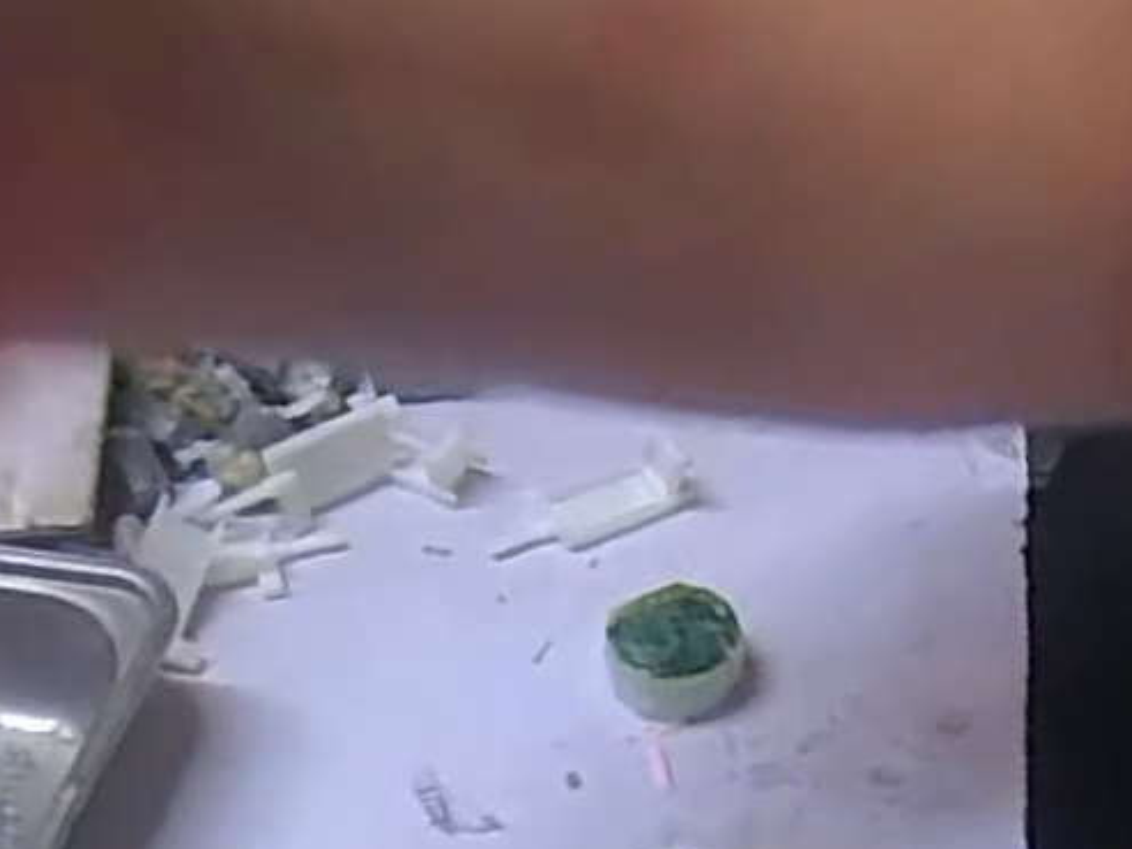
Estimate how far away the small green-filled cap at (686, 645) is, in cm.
38.8
